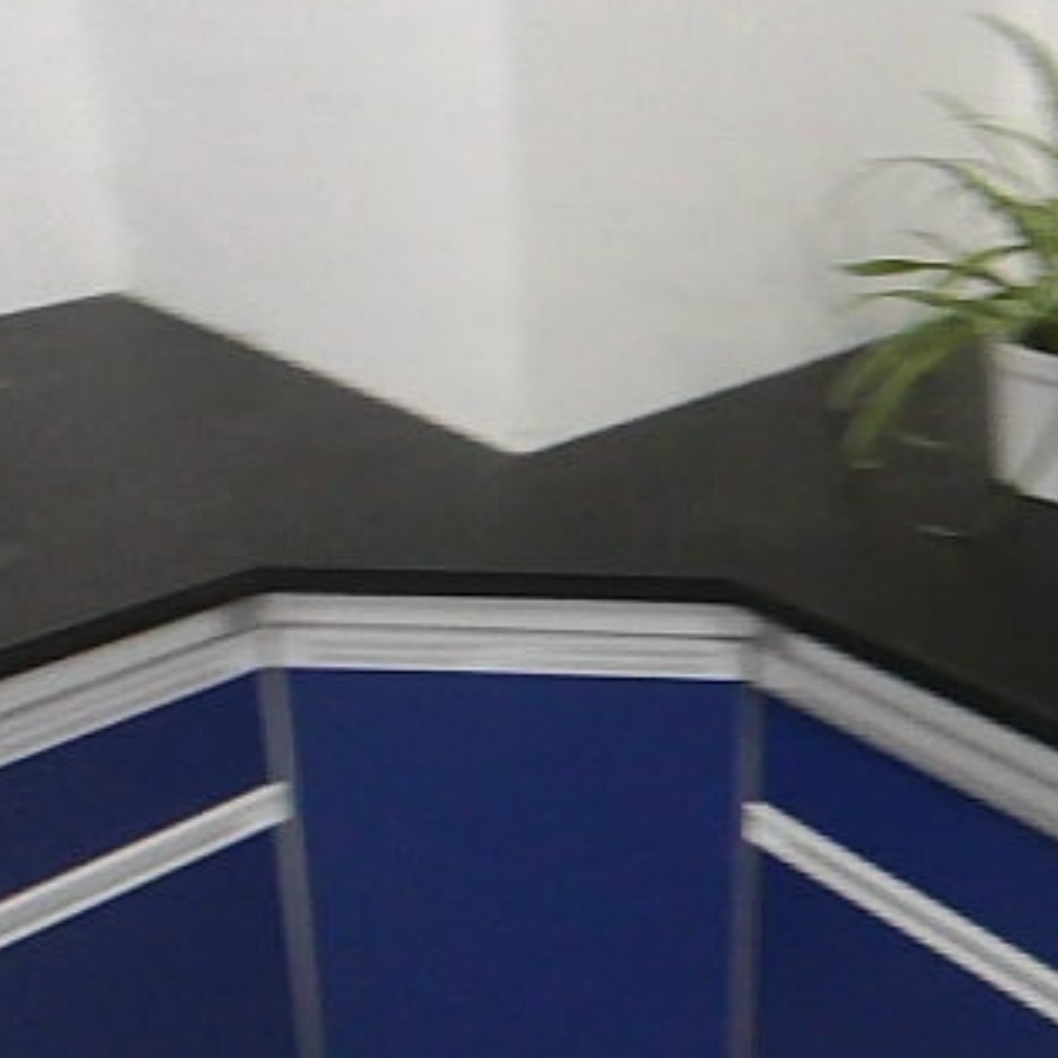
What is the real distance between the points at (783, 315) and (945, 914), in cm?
72.6
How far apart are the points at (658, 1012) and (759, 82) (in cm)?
86.4
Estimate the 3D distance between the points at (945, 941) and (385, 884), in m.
0.477
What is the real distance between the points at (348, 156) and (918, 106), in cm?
65.9
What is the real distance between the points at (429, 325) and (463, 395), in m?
0.066
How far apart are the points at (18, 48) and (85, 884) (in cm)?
97.7
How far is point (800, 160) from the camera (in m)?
1.636
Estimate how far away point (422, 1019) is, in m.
1.450
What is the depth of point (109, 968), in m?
1.344
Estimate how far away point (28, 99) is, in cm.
180.2
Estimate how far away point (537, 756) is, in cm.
133.8
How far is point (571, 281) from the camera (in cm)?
147.3
